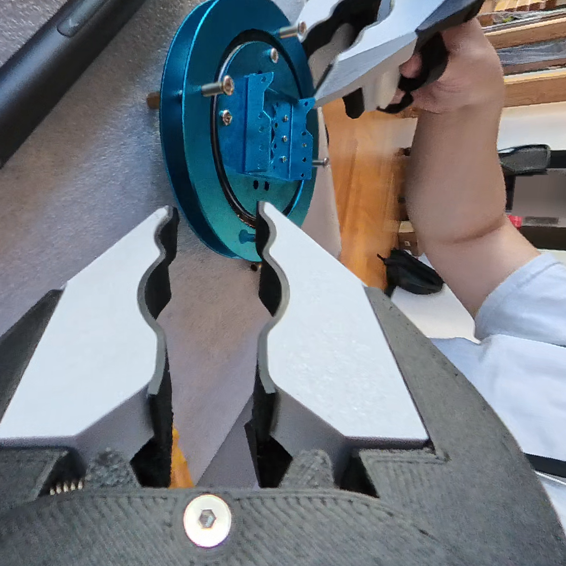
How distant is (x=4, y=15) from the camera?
3.81 inches

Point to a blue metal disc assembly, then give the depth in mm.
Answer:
[196,130], 139 mm

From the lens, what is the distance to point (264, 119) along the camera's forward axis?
0.167 m

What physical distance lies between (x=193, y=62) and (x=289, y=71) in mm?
77

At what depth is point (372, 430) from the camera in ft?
0.231

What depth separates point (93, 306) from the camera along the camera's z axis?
0.084 m

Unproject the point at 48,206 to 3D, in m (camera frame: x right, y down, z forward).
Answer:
(-0.078, -0.025, 0.118)

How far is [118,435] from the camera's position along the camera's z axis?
6.7 centimetres

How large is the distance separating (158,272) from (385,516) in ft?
0.228

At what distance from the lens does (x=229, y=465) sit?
0.250 metres

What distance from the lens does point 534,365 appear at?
0.430m

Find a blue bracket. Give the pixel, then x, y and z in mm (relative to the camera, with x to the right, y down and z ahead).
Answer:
(273,125), at (-6, -76, 186)

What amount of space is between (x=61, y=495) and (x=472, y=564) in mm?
53

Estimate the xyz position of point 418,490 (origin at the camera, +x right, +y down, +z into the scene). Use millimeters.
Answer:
(18, 29, 64)

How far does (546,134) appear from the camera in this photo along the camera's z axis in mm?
5399
